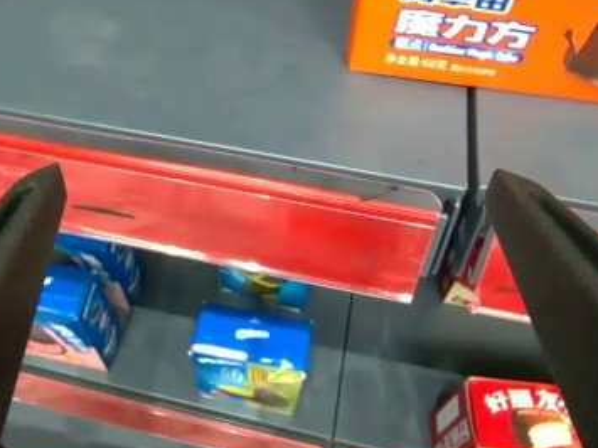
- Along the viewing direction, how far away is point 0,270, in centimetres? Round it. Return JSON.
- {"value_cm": 9}
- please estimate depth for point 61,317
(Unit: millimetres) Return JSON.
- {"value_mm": 484}
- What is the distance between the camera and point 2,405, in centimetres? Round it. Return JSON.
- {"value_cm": 9}
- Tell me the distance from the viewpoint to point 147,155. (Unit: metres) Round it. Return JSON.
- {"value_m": 0.22}
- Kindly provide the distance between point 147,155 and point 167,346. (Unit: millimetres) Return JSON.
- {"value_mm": 441}
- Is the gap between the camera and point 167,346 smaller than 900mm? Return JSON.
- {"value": true}
